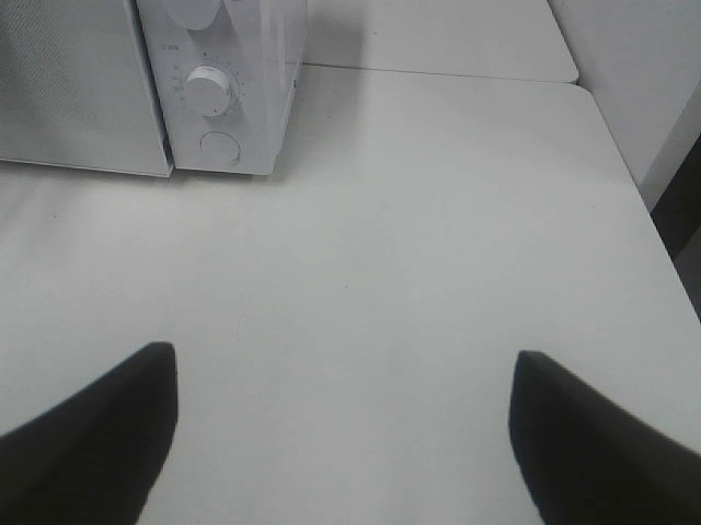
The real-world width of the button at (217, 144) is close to 0.04 m.
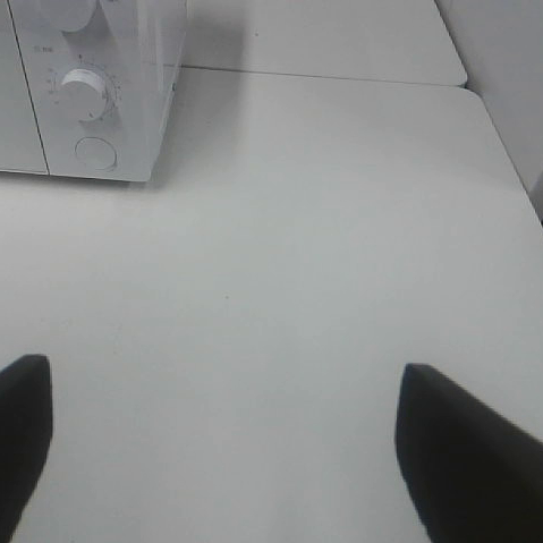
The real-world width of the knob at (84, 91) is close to 0.04 m.
